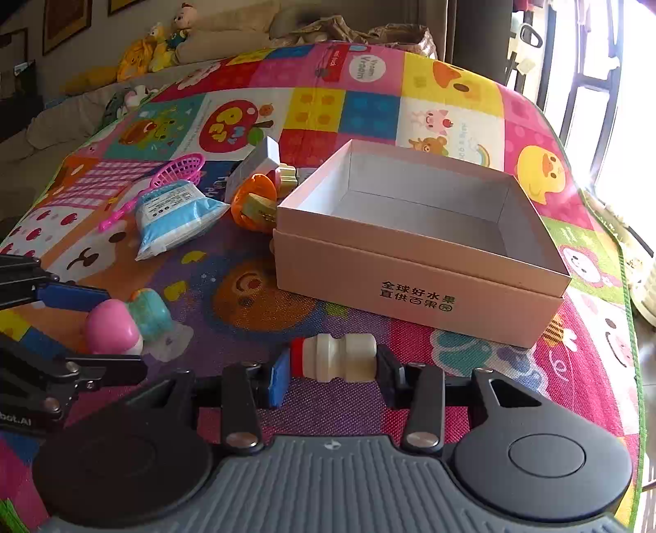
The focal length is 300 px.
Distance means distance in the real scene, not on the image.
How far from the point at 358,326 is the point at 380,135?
396 millimetres

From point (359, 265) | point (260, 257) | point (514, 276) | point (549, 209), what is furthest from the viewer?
point (549, 209)

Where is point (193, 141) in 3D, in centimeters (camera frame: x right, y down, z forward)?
(-26.9, -26.3, 50.6)

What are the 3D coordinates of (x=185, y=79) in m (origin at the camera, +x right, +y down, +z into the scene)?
(-0.363, -0.489, 0.575)

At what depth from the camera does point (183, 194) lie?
0.256 m

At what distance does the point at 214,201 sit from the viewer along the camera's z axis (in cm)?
26.6

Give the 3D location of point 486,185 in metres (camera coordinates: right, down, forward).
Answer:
(0.180, -0.107, 0.314)

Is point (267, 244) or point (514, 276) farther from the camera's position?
point (267, 244)

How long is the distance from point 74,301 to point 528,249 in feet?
1.194

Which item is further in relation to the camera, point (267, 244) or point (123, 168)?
point (123, 168)

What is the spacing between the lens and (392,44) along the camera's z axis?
602 millimetres

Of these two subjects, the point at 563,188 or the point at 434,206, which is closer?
the point at 434,206

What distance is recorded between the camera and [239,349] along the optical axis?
187 mm

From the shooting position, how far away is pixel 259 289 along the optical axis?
231mm

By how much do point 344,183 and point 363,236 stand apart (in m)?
0.180

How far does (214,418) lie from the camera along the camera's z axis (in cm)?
13.9

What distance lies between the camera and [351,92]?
19.46 inches

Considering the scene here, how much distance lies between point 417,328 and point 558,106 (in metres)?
3.688

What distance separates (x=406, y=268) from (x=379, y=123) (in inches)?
15.69

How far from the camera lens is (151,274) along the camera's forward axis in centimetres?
23.6

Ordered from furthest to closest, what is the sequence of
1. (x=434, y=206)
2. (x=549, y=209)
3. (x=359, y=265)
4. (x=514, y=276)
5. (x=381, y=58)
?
(x=381, y=58) → (x=549, y=209) → (x=434, y=206) → (x=359, y=265) → (x=514, y=276)

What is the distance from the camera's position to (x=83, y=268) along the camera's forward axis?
0.236 metres

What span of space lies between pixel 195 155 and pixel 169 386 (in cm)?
37.2
